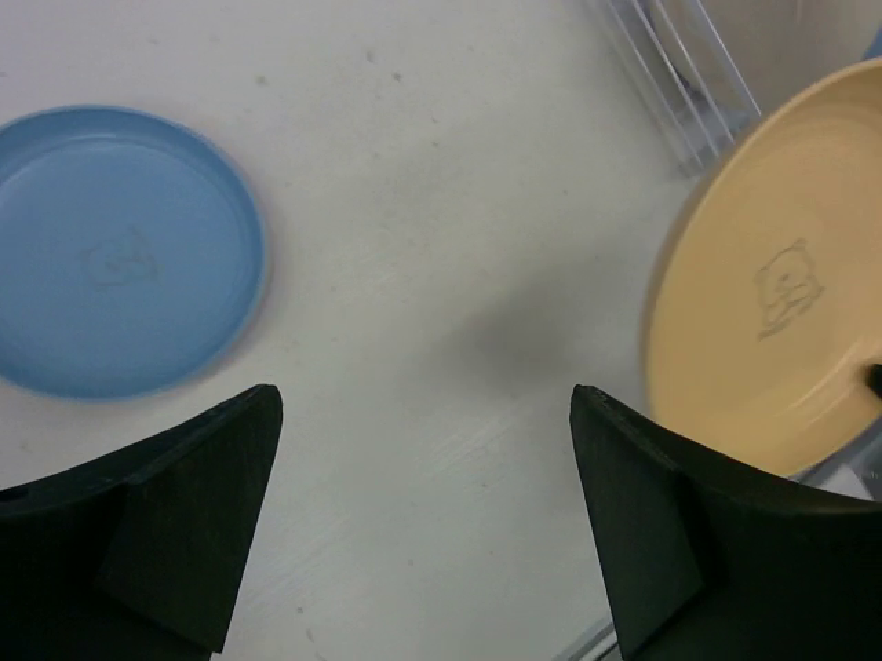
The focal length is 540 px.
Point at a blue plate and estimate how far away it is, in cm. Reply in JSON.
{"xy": [132, 262], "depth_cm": 36.7}
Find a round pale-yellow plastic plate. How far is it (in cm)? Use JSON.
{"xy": [764, 329], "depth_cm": 27.4}
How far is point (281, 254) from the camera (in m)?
0.422
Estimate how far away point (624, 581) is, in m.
0.107
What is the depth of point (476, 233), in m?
0.458
